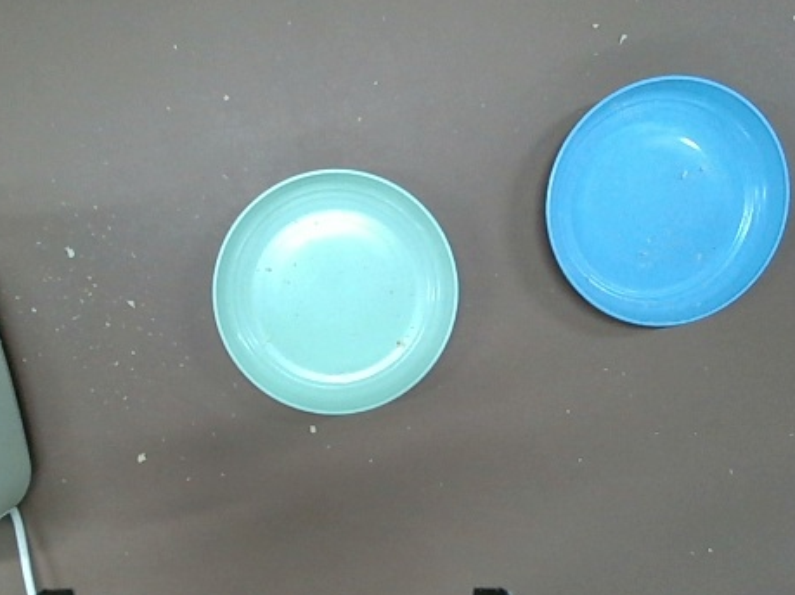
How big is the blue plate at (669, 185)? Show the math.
Physical span ≈ 19.6 cm
Opposite edges: (578, 290), (758, 110)
Span in pixels = sqrt((758 - 578)^2 + (290 - 110)^2) = 255 px
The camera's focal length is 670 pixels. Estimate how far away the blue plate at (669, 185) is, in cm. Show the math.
Depth = focal length * physical span / span in pixels = 670 * 19.6 / 255 = 51.5 cm
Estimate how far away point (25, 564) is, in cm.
58.9
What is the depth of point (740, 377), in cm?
57.3
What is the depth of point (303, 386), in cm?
56.4
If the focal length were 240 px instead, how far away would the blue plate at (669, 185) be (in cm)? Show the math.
Depth = focal length * physical span / span in pixels = 240 * 19.6 / 255 = 18.4 cm
